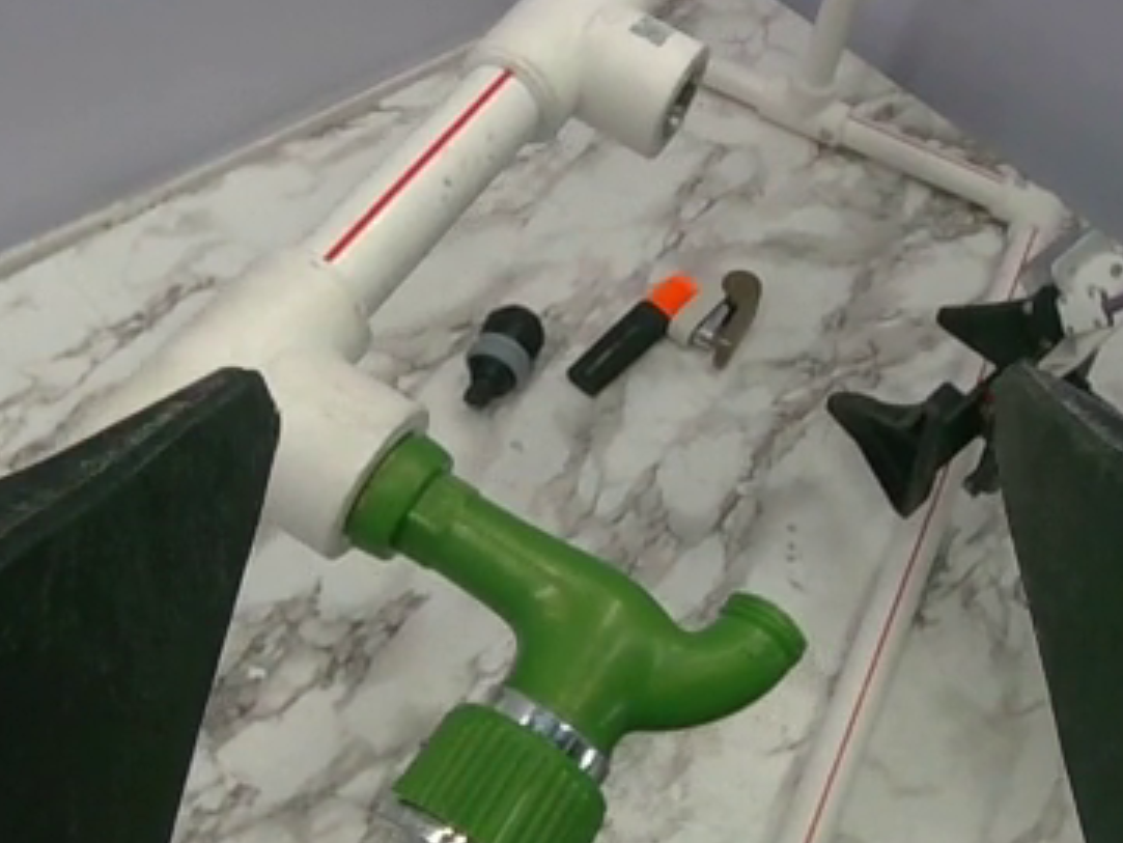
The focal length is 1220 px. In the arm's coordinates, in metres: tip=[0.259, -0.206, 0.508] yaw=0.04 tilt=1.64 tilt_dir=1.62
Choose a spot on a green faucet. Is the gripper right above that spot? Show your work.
Green faucet: at (496, 810)
Spot straight below the gripper: (555, 761)
Error right in the picture ≈ -0.010 m
Error up in the picture ≈ -0.009 m
Picture right, in the arm's axes = (cos(yaw), sin(yaw)) = (cos(0.04), sin(0.04)) = (0.999, 0.040)
Picture up, in the arm's axes = (-sin(yaw), cos(yaw)) = (-0.040, 0.999)
Move = error right * picture right + error up * picture up = -0.010 * (0.999, 0.040) + (-0.009) * (-0.040, 0.999) = (-0.010, -0.009) m
Target = tip + move = (0.259, -0.206) + (-0.010, -0.009) = (0.249, -0.215) m
Length of the move = sqrt((-0.010)^2 + (-0.009)^2) = 0.013 m
Lined up (within 0.02 m)? 0.013 < 0.02, so yes
